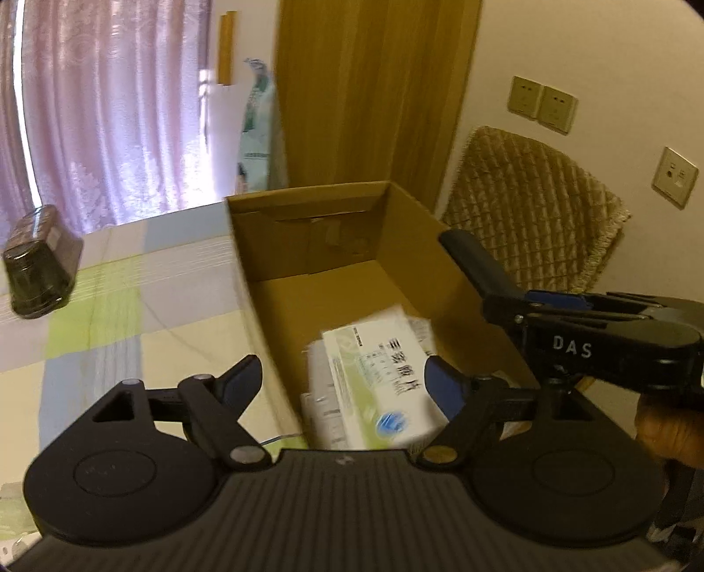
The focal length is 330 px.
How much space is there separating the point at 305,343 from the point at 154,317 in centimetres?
19.0

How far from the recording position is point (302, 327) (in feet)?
1.23

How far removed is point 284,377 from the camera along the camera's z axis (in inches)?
12.53

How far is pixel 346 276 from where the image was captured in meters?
0.45

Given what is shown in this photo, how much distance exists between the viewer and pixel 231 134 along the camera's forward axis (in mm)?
840

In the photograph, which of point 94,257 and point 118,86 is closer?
point 94,257

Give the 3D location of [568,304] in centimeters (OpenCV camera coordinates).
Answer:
(14.9, 1.6, 18.2)

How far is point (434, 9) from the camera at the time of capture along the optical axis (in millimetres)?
513

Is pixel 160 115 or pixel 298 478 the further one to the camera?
pixel 160 115

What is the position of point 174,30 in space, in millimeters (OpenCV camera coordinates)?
(-630, -929, 826)

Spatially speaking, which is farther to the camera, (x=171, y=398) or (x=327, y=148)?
(x=327, y=148)

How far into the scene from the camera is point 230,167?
0.91m

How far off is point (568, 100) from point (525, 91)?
110 millimetres

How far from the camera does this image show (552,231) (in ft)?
1.82

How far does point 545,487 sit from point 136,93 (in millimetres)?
1428

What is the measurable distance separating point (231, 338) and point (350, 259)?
199 mm

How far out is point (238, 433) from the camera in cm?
6.8

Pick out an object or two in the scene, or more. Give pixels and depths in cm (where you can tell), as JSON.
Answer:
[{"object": "medicine carton", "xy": [379, 387]}, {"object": "pastel checked tablecloth", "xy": [132, 308], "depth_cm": 35.4}]
